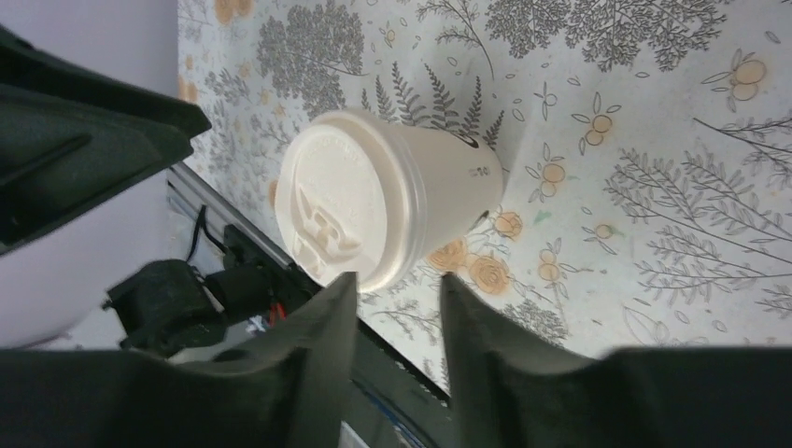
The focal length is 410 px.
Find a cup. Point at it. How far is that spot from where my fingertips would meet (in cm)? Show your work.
Where the fingertips would meet: at (397, 278), depth ≈ 14.9 cm
Cup: at (388, 187), depth ≈ 16.5 cm
Forward = object depth - fingertip depth = 16.5 - 14.9 = 1.6 cm
Right of the fingertips ≈ -0.4 cm
Down from the fingertips ≈ -3.5 cm
Total distance = √(forward² + right² + down²) = √(1.6² + (-0.4)² + (-3.5)²) = 3.9 cm
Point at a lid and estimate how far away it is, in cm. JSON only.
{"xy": [331, 215], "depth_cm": 19.1}
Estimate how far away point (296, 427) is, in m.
0.076
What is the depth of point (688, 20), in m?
0.182
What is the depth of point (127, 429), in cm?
3.5
